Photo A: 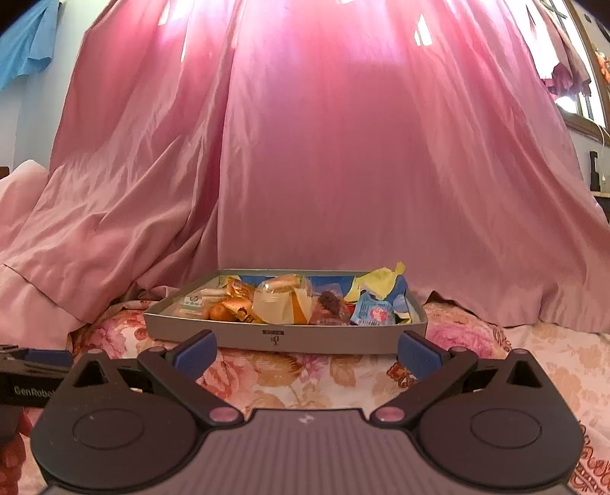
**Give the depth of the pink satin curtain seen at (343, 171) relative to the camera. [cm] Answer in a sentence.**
In this image, the depth of the pink satin curtain seen at (343, 171) is roughly 56.5 cm.

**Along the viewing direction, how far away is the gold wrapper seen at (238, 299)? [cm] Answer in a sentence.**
From the viewpoint of this photo, the gold wrapper seen at (238, 299) is 36.2 cm away.

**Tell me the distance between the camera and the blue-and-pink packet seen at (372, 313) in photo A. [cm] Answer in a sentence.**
From the lens, the blue-and-pink packet seen at (372, 313) in photo A is about 33.2 cm away.

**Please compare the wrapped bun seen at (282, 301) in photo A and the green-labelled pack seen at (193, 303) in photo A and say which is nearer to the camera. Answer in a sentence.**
The wrapped bun seen at (282, 301) in photo A and the green-labelled pack seen at (193, 303) in photo A differ in depth, and the closer of them is the wrapped bun.

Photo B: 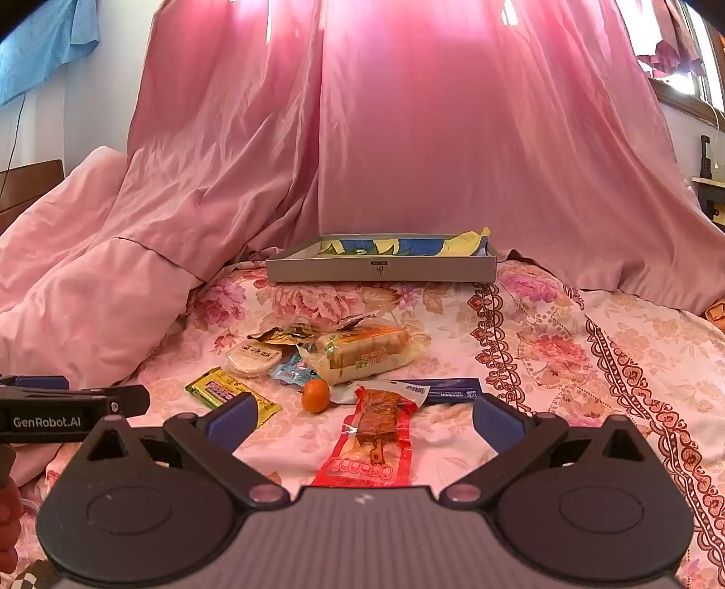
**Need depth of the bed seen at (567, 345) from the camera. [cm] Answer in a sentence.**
Measured from the camera, the bed seen at (567, 345) is 41.5 cm away.

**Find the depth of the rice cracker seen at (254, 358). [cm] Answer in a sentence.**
The rice cracker seen at (254, 358) sits 41.8 cm from the camera.

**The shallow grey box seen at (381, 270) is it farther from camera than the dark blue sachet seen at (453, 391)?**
yes

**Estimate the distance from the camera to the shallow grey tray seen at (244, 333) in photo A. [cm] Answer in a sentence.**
The distance between the lens and the shallow grey tray seen at (244, 333) in photo A is 30.2 cm.

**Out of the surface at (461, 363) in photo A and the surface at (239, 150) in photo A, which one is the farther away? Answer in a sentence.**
Between the surface at (461, 363) in photo A and the surface at (239, 150) in photo A, the one lying at greater depth is the surface at (239, 150) in photo A.

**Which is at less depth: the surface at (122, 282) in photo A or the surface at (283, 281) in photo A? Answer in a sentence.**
Of the surface at (122, 282) in photo A and the surface at (283, 281) in photo A, nearest the camera position is the surface at (283, 281) in photo A.

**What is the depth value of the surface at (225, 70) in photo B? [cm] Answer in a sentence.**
The depth of the surface at (225, 70) in photo B is 66.2 cm.

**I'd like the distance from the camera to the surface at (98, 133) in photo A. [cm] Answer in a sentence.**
Seen from the camera, the surface at (98, 133) in photo A lies at a depth of 56.1 cm.

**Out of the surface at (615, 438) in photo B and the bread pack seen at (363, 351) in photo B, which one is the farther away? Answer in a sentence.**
Of the surface at (615, 438) in photo B and the bread pack seen at (363, 351) in photo B, the one farther from the camera is the bread pack seen at (363, 351) in photo B.

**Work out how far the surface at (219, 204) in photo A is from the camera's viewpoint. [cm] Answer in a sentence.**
The image puts the surface at (219, 204) in photo A at a depth of 53.5 cm.

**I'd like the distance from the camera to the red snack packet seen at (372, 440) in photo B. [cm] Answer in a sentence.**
In camera coordinates, the red snack packet seen at (372, 440) in photo B has a depth of 28.5 cm.

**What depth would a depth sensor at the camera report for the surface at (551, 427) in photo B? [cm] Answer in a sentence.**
The surface at (551, 427) in photo B lies at roughly 7.8 cm from the camera.

